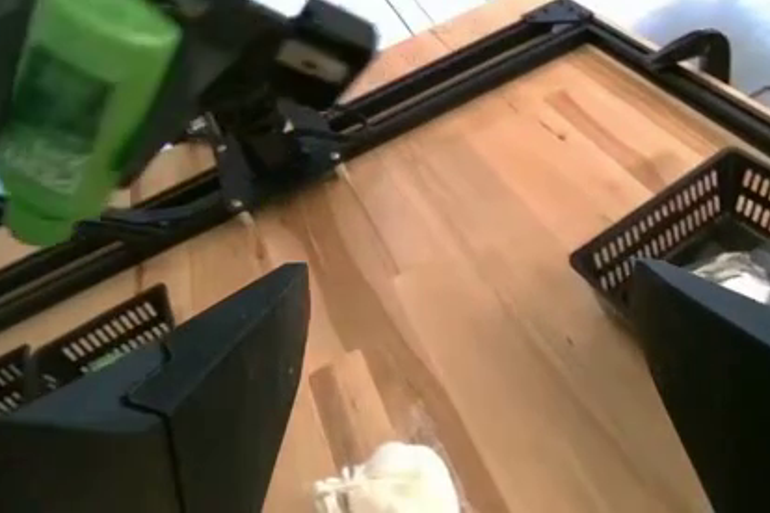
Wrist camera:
> In tool terms, how much left/right and up/down until the tool tip points at the tube at [79, 105], in millimetres?
115mm to the left, then 13mm up.
> if the hand moves 100mm straight ahead, does it still fall short of the tube at [79, 105]
(yes/no)
No.
